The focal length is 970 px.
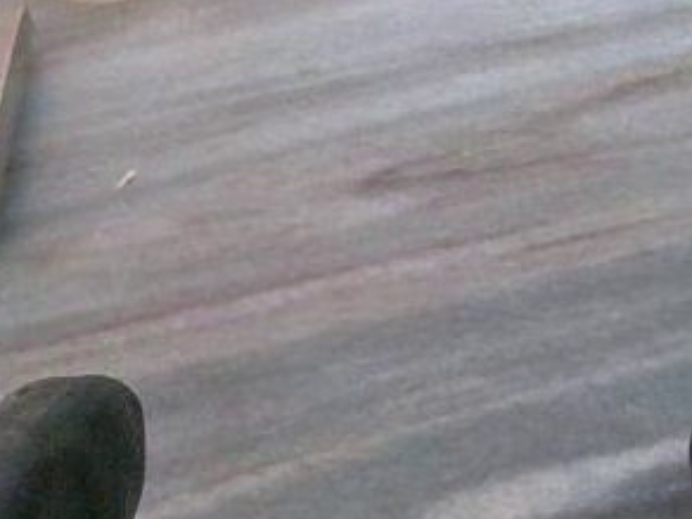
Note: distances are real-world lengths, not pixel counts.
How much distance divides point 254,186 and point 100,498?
172mm

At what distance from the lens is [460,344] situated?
19.3cm

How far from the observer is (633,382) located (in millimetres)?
179

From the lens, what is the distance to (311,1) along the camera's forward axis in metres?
0.361

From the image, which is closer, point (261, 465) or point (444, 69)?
point (261, 465)

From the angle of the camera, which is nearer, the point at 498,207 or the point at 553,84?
the point at 498,207

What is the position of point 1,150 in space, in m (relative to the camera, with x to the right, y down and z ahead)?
(-0.093, -0.029, 0.265)

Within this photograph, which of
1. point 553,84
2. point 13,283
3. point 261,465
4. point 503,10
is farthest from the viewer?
point 503,10

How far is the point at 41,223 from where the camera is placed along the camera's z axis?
250mm

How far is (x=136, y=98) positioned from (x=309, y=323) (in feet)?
0.442

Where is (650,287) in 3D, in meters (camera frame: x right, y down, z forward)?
(0.064, 0.006, 0.202)

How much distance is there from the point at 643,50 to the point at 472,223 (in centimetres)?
10.5

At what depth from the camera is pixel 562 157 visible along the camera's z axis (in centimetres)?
25.0

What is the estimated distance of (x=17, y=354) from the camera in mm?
205

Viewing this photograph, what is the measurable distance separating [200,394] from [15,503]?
12.0 centimetres

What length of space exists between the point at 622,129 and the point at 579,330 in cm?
8.7

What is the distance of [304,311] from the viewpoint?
0.208m

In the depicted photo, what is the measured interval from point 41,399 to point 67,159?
0.655 ft

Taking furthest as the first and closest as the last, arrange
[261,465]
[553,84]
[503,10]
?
[503,10] → [553,84] → [261,465]

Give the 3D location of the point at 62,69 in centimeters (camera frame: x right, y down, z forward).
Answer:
(-9.5, -6.3, 33.3)

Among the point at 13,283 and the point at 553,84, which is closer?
the point at 13,283

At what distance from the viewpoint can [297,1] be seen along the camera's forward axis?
0.363m

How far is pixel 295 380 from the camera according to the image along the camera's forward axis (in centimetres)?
18.9
